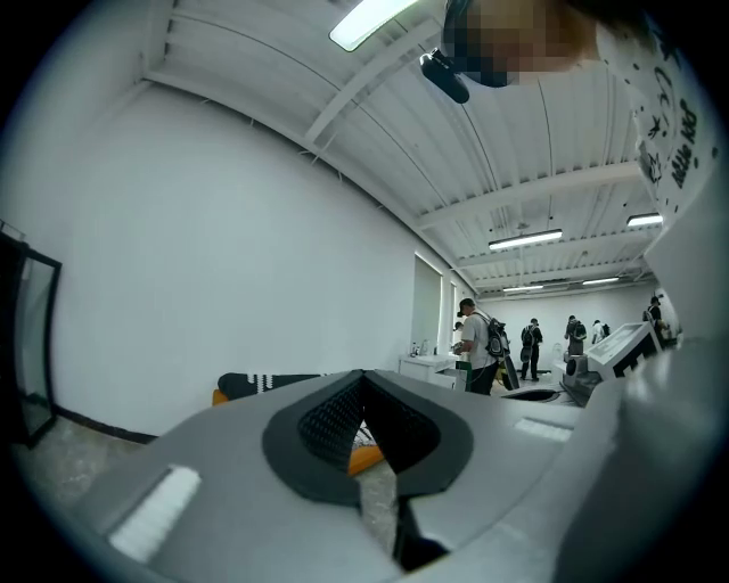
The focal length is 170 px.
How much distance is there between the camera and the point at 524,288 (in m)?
3.95

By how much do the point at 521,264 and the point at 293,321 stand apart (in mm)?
4744

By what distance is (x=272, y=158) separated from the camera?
3.979 ft

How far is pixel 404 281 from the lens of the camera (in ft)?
8.01

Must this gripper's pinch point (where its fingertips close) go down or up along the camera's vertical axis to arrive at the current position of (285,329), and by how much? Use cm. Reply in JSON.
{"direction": "down", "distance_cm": 26.4}

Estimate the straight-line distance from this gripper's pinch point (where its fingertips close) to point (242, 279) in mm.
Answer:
1275

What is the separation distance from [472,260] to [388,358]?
3.02 metres

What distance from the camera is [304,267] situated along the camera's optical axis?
4.569ft

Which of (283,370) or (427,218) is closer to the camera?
(283,370)

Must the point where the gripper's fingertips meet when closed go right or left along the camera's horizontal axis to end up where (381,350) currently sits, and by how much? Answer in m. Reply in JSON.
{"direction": "right", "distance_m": 0.177}

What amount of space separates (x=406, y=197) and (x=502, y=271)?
3.81 metres

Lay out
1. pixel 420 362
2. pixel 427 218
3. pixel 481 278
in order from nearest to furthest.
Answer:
pixel 420 362, pixel 427 218, pixel 481 278

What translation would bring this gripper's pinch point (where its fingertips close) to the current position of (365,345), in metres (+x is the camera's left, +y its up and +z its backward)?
(0.011, -0.560, -1.671)

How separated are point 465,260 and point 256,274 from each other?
404.1 centimetres

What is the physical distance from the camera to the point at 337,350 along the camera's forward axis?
1.54 metres

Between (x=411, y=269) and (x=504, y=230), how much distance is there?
70.72 inches

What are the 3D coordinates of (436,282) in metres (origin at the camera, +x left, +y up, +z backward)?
(-1.639, 0.128, -3.754)

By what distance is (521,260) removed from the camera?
2.79 m

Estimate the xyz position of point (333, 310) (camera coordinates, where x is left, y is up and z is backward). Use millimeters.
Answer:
(296, -201, -1553)

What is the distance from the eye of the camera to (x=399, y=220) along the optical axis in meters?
2.51

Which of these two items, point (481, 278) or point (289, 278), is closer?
point (289, 278)

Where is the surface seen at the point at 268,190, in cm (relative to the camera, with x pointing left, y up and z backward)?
(80.4, 81.3, -119.6)

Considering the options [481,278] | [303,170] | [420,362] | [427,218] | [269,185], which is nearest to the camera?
[269,185]

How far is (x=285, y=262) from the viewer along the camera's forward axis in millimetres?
1279

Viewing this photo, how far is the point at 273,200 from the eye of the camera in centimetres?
123.0

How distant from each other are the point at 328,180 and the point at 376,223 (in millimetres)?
788

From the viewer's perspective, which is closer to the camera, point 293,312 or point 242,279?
point 242,279
